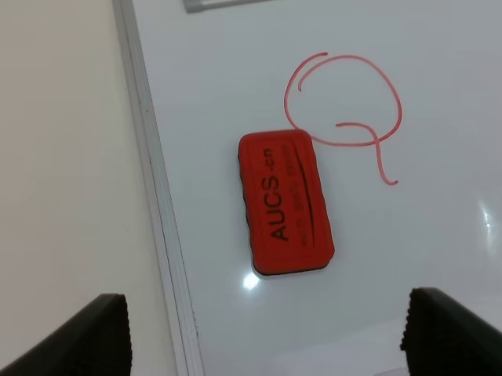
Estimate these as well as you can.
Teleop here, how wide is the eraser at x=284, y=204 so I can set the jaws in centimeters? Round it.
About 6 centimeters

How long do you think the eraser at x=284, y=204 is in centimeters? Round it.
About 11 centimeters

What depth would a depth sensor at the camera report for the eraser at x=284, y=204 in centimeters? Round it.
About 35 centimeters

